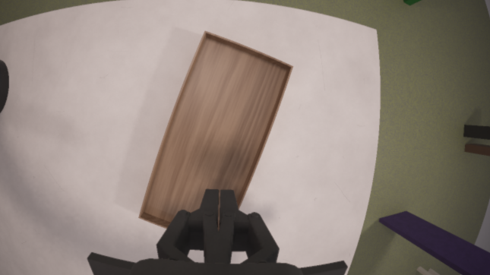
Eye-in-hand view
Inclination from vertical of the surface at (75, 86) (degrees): 90
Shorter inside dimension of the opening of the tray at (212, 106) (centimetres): 9
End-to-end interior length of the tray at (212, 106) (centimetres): 21
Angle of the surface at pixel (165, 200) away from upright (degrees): 90
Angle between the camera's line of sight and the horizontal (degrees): 79
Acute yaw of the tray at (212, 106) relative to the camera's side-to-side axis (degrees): 69
